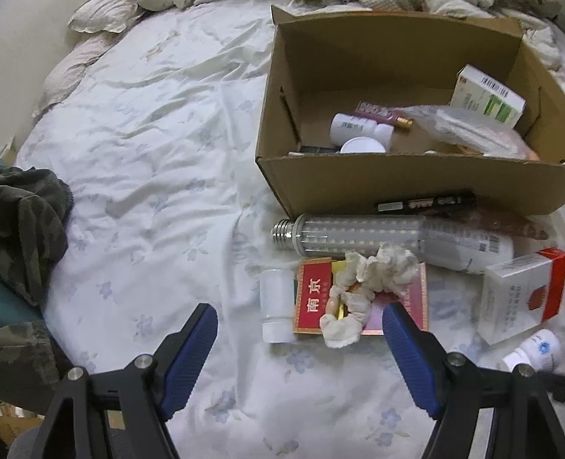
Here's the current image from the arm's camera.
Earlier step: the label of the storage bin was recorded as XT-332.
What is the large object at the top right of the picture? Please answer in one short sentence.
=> It is an open brown cardboard box with several items inside.
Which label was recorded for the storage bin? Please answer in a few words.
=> XT-332
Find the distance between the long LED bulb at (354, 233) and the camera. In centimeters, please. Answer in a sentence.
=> The picture puts the long LED bulb at (354, 233) at a depth of 17.4cm.
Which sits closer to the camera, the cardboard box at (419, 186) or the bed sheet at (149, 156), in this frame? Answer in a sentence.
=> The cardboard box at (419, 186) and the bed sheet at (149, 156) differ in depth, and the closer of them is the cardboard box.
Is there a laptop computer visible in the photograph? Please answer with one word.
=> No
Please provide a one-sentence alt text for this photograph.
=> Black gripper fingers reach over assorted small items and an open box on a floral sheet.
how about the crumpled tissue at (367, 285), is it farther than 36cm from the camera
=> no
